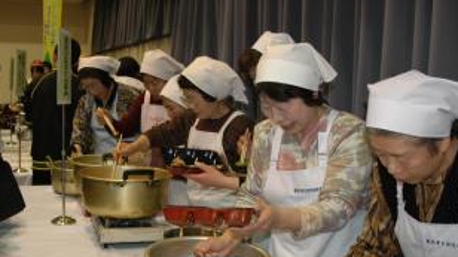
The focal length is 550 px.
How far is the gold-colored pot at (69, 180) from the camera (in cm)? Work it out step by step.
Opposite edges: (67, 160), (67, 196)
True size ≈ 16.4 cm
Size in pixels = 196 − 160 = 36 px
Depth = focal length × true size / size in pixels = 550 × 16.4 / 36 = 250.6 cm
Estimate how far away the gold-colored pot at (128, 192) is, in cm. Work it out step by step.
Opposite edges: (81, 191), (164, 194)
True size ≈ 25.7 cm
Size in pixels = √((164 − 81)² + (194 − 191)²) = 83 px
Depth = focal length × true size / size in pixels = 550 × 25.7 / 83 = 170.3 cm
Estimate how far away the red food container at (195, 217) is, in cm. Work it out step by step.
Opposite edges: (163, 215), (219, 217)
True size ≈ 16.5 cm
Size in pixels = √((219 − 163)² + (217 − 215)²) = 56 px
Depth = focal length × true size / size in pixels = 550 × 16.5 / 56 = 162.1 cm
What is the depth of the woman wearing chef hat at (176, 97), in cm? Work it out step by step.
Opposite edges: (167, 80), (179, 115)
True size ≈ 20.2 cm
Size in pixels = √((179 − 167)² + (115 − 80)²) = 37 px
Depth = focal length × true size / size in pixels = 550 × 20.2 / 37 = 300.3 cm
